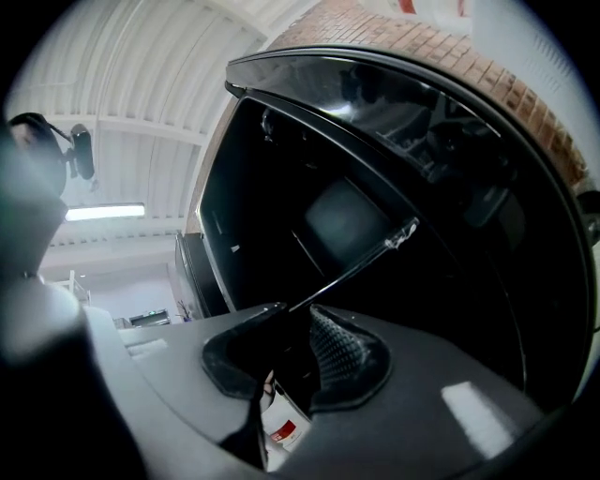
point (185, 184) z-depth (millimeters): 1790
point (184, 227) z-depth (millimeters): 2004
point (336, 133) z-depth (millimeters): 112
